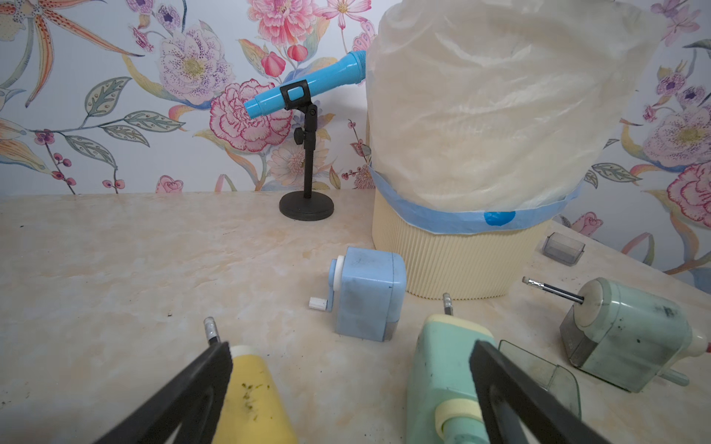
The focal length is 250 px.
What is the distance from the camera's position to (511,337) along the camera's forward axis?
29.0cm

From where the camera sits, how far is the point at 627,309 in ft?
0.753

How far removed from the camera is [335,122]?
0.571 meters

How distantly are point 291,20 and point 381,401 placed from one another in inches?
22.39

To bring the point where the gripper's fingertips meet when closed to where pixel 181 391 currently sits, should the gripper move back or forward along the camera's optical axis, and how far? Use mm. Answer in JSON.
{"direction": "back", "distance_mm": 27}

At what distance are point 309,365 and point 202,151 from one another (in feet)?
1.485

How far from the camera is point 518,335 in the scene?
0.295 metres

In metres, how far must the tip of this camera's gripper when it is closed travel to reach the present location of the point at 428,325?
0.114

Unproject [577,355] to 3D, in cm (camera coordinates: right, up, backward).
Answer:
(23.5, -13.6, -25.9)

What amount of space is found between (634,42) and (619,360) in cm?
26.5

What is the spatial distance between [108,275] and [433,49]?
42.5 centimetres

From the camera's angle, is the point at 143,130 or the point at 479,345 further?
the point at 143,130

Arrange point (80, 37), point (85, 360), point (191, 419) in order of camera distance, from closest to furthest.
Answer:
point (191, 419)
point (85, 360)
point (80, 37)

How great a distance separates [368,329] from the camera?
25.4 centimetres

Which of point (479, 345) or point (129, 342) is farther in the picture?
point (129, 342)

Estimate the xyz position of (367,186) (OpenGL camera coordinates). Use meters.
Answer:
(0.042, 0.075, -0.669)

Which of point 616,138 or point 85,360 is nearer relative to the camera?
point 85,360

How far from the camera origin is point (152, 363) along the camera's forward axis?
218mm

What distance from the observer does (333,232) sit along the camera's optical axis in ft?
1.477

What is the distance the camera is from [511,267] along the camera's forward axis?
1.043 ft

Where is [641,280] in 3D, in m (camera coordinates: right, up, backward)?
(0.503, -0.105, -0.432)

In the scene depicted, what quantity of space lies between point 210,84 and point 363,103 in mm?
312

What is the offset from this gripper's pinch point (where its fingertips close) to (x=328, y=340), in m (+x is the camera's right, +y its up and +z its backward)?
(-0.025, -0.070, -0.163)

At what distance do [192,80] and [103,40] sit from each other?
123 millimetres

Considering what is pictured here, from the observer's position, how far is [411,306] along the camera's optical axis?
0.314 meters

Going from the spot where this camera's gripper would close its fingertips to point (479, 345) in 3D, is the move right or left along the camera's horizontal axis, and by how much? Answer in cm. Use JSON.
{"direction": "right", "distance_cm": 4.7}

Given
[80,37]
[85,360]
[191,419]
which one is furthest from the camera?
[80,37]
